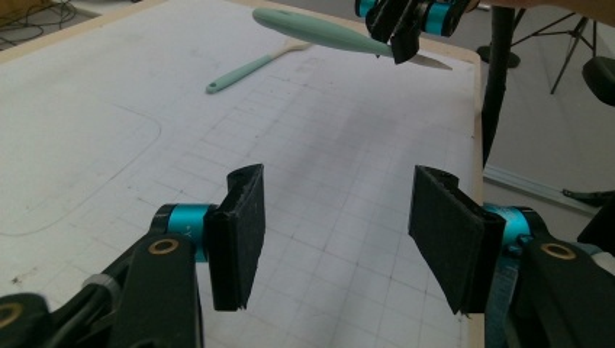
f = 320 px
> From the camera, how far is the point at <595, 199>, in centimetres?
The camera is 115.7 centimetres from the point at <595, 199>.
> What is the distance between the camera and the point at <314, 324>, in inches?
Estimated at 7.2 inches.
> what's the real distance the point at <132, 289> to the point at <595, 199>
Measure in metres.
The distance is about 1.556 metres.
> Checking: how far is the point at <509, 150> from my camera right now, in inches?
Approximately 55.1 inches.
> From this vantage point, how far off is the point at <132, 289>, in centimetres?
5.5 centimetres from the camera.
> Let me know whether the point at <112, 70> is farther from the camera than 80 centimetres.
no
